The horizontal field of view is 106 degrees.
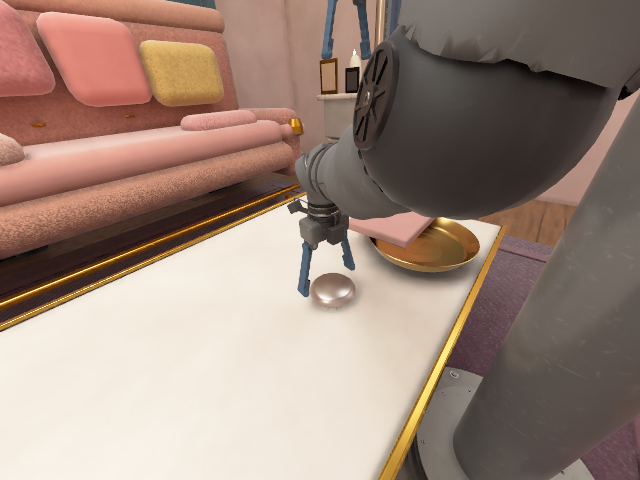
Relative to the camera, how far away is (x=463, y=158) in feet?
0.273

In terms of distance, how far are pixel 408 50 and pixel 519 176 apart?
0.060m

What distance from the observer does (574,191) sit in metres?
1.844

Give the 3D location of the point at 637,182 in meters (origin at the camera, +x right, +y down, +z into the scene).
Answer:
(0.279, -0.051, 0.211)

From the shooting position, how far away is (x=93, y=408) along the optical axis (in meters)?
0.406

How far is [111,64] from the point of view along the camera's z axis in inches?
53.43

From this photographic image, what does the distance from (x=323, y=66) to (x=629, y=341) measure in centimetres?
249.3

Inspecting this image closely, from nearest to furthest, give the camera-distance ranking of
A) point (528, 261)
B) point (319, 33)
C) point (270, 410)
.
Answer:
point (270, 410), point (528, 261), point (319, 33)

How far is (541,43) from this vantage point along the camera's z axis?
2.49 inches

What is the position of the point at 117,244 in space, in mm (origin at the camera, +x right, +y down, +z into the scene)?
(-1490, 33, 1766)

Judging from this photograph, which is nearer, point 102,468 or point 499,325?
point 102,468

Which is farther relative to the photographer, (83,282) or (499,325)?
(83,282)

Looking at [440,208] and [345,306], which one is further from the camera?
[345,306]

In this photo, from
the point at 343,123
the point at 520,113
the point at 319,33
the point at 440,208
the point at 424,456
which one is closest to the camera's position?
the point at 520,113

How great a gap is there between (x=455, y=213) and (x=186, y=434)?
48.2 centimetres

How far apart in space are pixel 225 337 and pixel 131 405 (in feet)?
0.569

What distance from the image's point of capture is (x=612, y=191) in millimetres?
230

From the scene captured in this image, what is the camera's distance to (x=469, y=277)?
0.622 metres

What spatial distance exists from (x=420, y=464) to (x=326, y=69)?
2.546 metres

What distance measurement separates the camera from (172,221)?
6.718ft

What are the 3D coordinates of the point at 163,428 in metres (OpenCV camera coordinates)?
(-0.245, 0.295, 0.375)

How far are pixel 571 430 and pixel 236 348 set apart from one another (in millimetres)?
537

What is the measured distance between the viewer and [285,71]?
9.925ft
